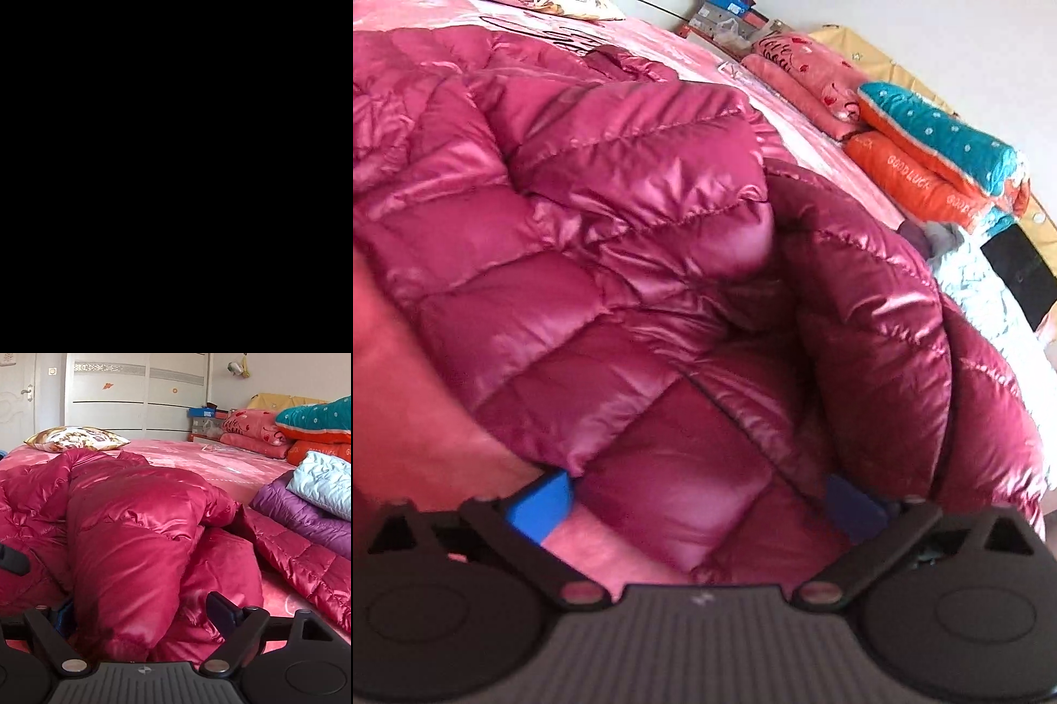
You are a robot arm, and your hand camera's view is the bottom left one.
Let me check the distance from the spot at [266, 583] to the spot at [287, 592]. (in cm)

3.0 cm

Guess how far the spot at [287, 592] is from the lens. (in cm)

27.8 cm

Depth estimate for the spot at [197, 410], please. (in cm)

253.8 cm

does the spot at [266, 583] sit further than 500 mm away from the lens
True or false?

false

